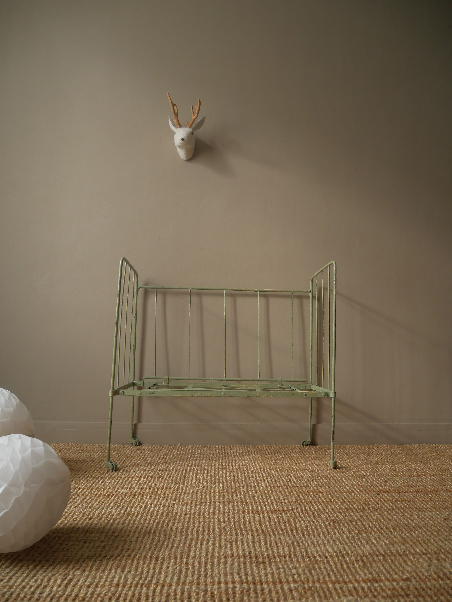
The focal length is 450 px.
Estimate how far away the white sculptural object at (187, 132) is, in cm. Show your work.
Endpoints: (168, 93), (186, 160)
True span: about 27.8 cm
Span in the image = sqrt((186 - 168)^2 + (160 - 93)^2) = 69 px
Depth = focal length * true span / span in the image = 450 * 27.8 / 69 = 181.3 cm
